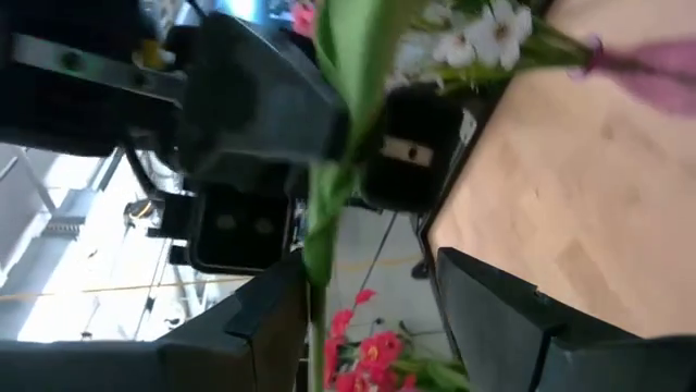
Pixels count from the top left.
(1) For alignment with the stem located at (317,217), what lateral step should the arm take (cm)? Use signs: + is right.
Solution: -1.9
